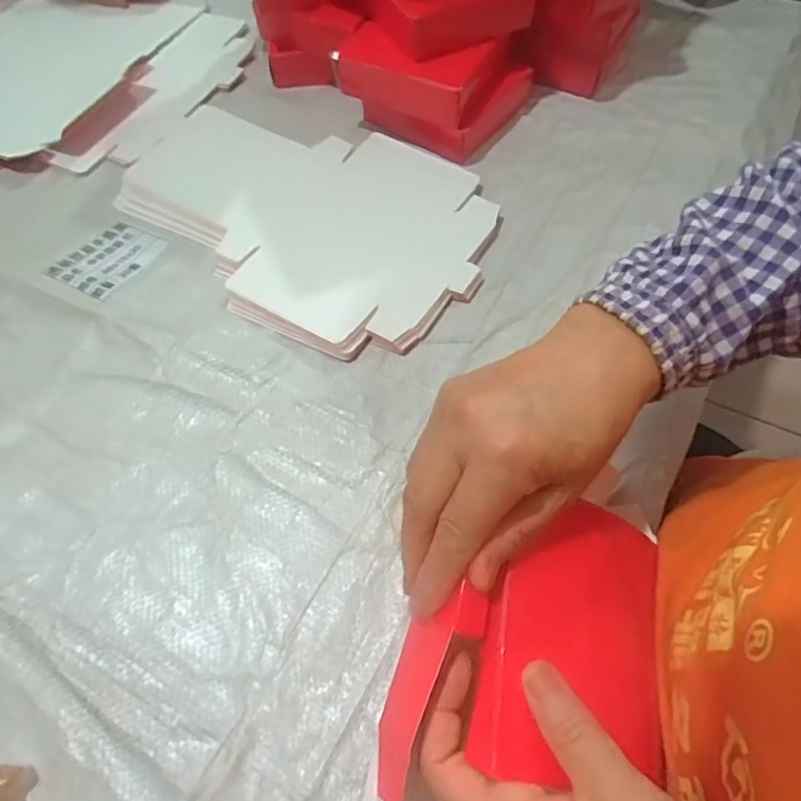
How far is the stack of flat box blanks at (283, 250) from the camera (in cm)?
54.8
